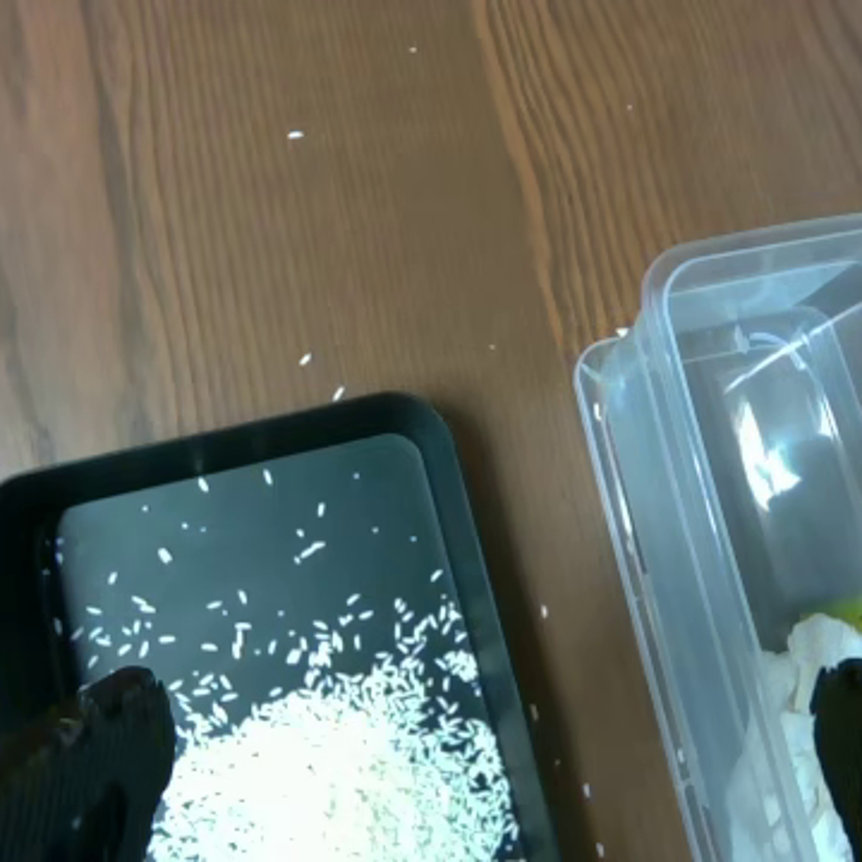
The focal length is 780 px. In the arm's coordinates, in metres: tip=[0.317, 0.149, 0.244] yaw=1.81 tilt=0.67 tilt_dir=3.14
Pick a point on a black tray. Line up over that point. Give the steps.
Black tray: at (75, 523)
Spot straight below the gripper: (373, 618)
Gap right in the image ≈ -0.126 m
Gap up in the image ≈ 0.038 m
Image right, in the arm's axes = (cos(yaw), sin(yaw)) = (cos(1.81), sin(1.81)) = (-0.237, 0.972)
Image up, in the arm's axes = (-sin(yaw), cos(yaw)) = (-0.972, -0.237)
Move = gap right × image right + gap up × image up = -0.126 × (-0.237, 0.972) + 0.038 × (-0.972, -0.237) = (-0.007, -0.131) m
Goal = tip + move = (0.317, 0.149) + (-0.007, -0.131) = (0.310, 0.018) m
Distance to move = √((-0.007)² + (-0.131)²) = 0.131 m
Lined up before the move (within 0.02 m)? 0.131 ≥ 0.02, so no
